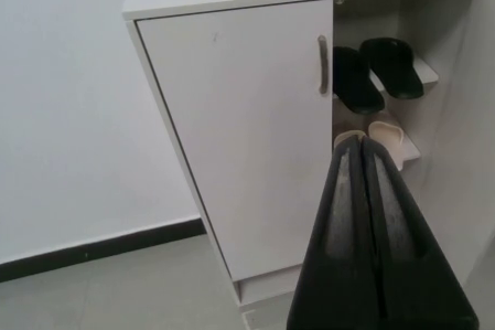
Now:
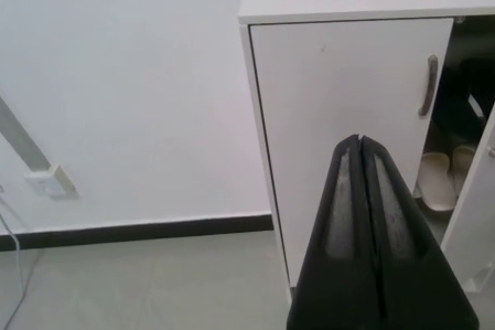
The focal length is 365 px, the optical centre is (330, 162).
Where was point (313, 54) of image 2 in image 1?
[206, 44]
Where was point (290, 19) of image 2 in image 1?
[176, 12]
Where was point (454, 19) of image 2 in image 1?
[334, 0]
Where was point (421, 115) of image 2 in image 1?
[322, 93]
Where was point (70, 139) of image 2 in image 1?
out of view
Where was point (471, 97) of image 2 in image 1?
[371, 72]
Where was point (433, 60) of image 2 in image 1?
[322, 39]
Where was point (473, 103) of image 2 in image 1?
[373, 77]
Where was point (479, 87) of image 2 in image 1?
[377, 61]
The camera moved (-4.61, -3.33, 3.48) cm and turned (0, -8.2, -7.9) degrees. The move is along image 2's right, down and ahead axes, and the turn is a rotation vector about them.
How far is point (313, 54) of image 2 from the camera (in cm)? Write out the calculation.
Same point in image 1: (206, 44)
Lens distortion: small
With the camera's turn undone = (206, 44) rotated by (0, 8.2, 7.9) degrees = (278, 36)
Shift in x = 278 − 313 = -35 px
Pixels from centre = 278 − 330 = -52 px
Depth = (focal length × move right − pixels from centre × move ahead) / shift = (365 × (-4.61) − (-52) × 3.48) / (-35) = (-1682.65 − (-180.96)) / (-35) = -1501.69 / (-35) = 42.9 cm
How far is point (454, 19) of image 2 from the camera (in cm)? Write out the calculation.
Same point in image 1: (334, 0)
Lens distortion: small
With the camera's turn undone = (334, 0) rotated by (0, 8.2, 7.9) degrees = (409, 3)
Shift in x = 409 − 454 = -45 px
Pixels from centre = 409 − 330 = 79 px
Depth = (focal length × move right − pixels from centre × move ahead) / shift = (365 × (-4.61) − 79 × 3.48) / (-45) = (-1682.65 − 274.92) / (-45) = -1957.57 / (-45) = 43.5 cm
